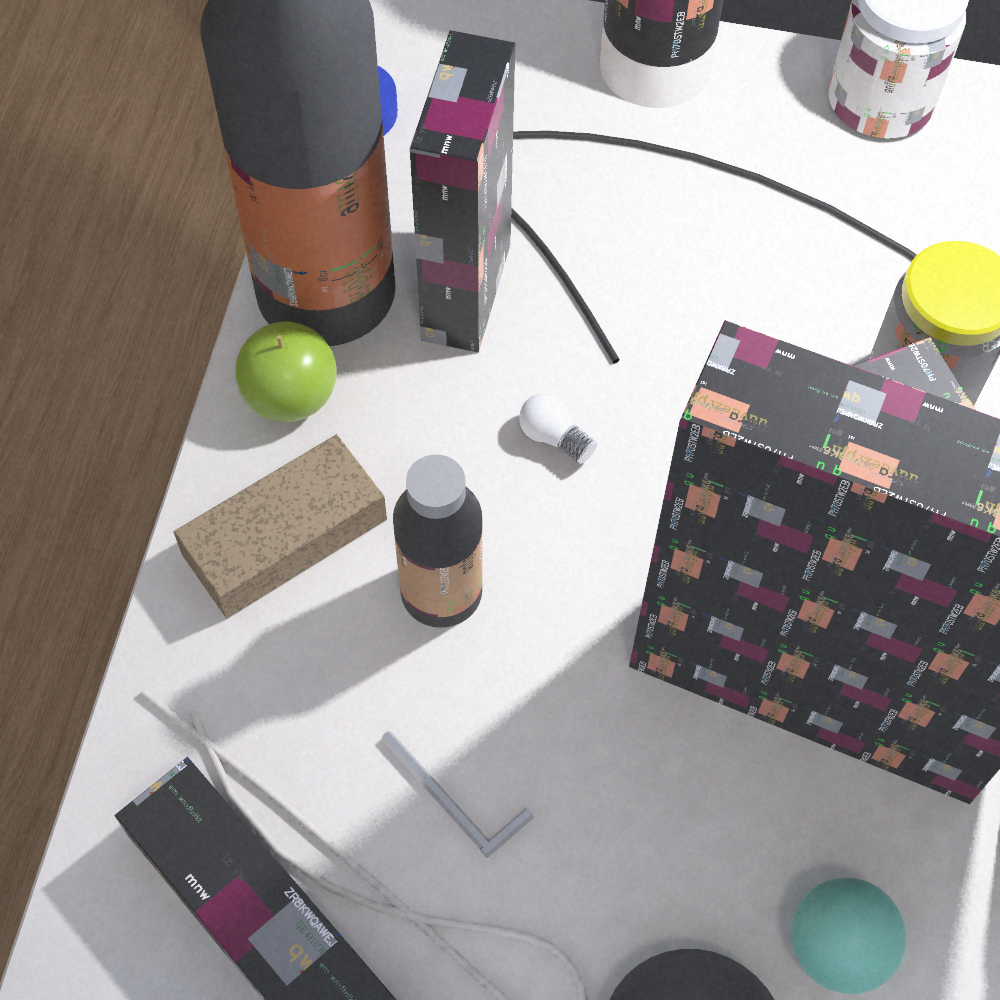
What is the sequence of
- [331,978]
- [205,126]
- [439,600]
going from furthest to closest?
[205,126] > [439,600] > [331,978]

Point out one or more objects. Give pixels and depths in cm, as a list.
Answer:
- bulb (555, 426): 97.9 cm
- box (463, 188): 89.0 cm

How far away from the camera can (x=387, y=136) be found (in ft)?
3.638

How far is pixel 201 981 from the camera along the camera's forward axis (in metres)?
0.854

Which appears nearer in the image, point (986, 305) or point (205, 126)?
point (986, 305)

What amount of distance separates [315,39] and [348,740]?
37.0 cm

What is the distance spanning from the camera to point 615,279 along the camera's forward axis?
1057mm

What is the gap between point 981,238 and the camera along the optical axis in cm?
107.5

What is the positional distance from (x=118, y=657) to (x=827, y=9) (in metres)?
0.909

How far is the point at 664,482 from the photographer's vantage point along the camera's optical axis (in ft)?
3.248

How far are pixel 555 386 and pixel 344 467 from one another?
0.147 m

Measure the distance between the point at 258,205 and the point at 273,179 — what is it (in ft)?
0.106

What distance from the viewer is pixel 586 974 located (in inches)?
33.74

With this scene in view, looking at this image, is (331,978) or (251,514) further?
(251,514)

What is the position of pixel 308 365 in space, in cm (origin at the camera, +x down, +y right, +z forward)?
(-7.8, -11.1, 96.7)

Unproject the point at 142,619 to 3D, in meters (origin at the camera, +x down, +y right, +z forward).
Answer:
(0.068, -0.203, 0.946)

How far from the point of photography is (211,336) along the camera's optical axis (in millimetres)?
1919

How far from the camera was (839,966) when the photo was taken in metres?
0.814
